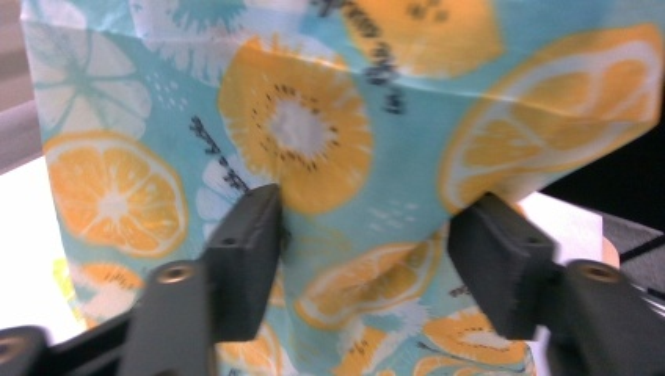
The depth at point (x=482, y=202) is 8.3 centimeters.
The distance separating point (x=228, y=33) and point (x=454, y=79) is roughly 5.2 centimeters.
Looking through the camera, point (x=320, y=284) is about 9.7 centimeters away.
From point (x=320, y=284) to point (x=381, y=166) it is 4.1 centimeters.
The segment joining point (x=327, y=260) and point (x=188, y=354) has a length of 4.7 centimeters.
When point (x=228, y=33) and point (x=188, y=354) are compared by distance to the camera, the closer is point (x=188, y=354).
As far as I can tell, point (x=381, y=166) is 7.7 centimeters from the camera.
